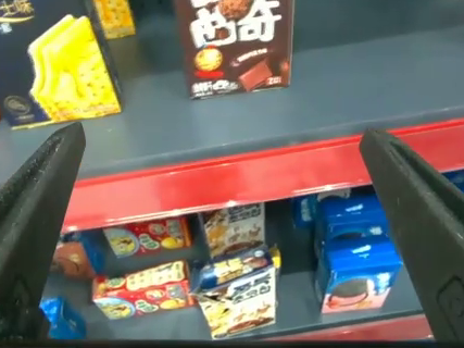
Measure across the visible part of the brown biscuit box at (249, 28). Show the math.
Physical span ~ 9.0 cm
Opposite edges: (179, 28), (292, 28)
Span in pixels = 292 - 179 = 113 px
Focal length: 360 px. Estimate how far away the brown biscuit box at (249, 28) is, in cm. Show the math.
Depth = focal length * physical span / span in pixels = 360 * 9.0 / 113 = 28.7 cm
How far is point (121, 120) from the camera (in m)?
0.318
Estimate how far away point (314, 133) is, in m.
0.278
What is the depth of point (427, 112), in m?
0.279
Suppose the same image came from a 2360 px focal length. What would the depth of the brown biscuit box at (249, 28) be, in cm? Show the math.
Depth = focal length * physical span / span in pixels = 2360 * 9.0 / 113 = 188.0 cm
